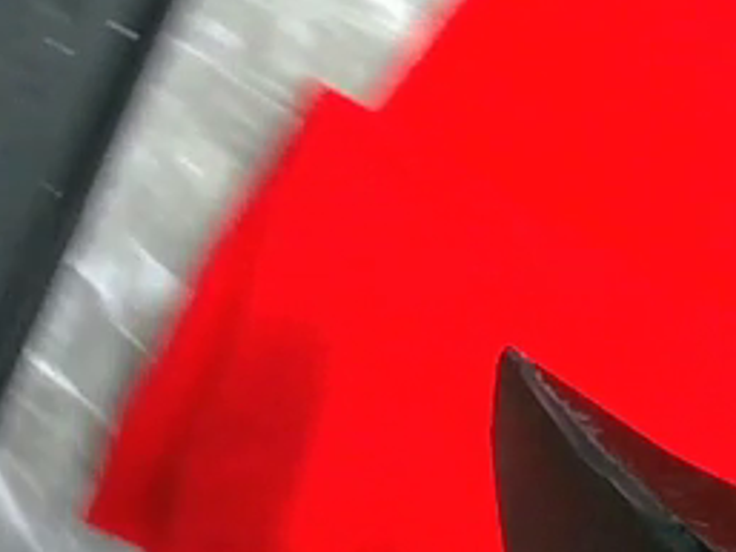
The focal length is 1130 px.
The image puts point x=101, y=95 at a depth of 18.0 centimetres.
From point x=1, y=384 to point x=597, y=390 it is 10.8 centimetres.
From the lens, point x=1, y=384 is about 18.9 centimetres away.
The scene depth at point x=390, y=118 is 19.3 centimetres.
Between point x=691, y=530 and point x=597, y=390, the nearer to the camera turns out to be point x=691, y=530.
